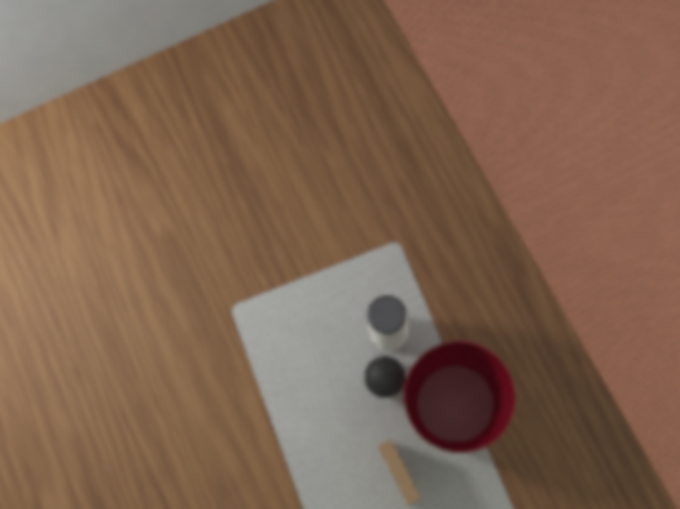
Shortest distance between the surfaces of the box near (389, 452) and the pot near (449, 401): 0.03 meters
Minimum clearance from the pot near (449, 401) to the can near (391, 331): 0.04 meters
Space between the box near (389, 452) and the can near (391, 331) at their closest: 0.13 meters
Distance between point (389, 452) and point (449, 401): 0.13 meters
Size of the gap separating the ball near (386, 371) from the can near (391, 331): 0.01 meters
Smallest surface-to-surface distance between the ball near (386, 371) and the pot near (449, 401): 0.01 meters
